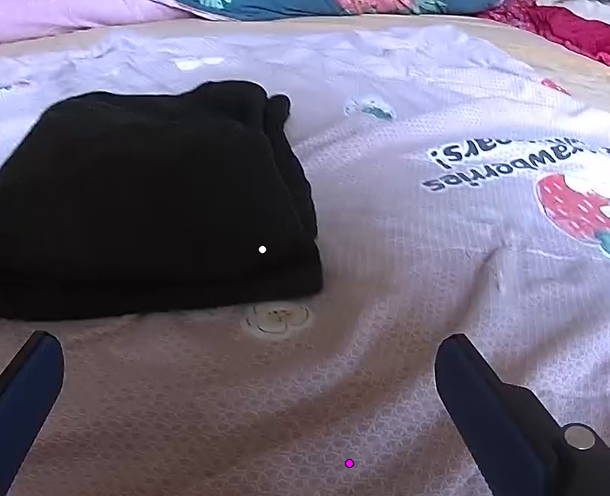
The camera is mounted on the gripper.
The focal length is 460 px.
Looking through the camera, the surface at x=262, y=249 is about 8.5 inches away.
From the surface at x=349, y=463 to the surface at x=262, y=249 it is 4.2 inches.
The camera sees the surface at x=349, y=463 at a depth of 5.8 inches.
